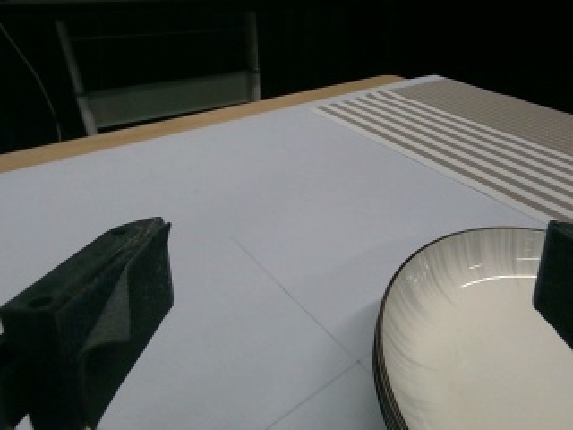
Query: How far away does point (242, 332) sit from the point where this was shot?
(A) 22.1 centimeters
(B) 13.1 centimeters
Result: A
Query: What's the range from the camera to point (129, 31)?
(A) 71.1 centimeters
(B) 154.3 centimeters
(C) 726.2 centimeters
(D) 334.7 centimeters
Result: B
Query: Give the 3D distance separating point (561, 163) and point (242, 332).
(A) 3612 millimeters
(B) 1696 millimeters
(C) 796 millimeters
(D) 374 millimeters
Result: D
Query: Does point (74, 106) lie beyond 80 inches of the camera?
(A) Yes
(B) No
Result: B
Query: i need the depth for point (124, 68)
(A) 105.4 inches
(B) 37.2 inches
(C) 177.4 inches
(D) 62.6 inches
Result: D
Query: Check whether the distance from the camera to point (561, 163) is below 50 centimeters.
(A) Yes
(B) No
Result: A
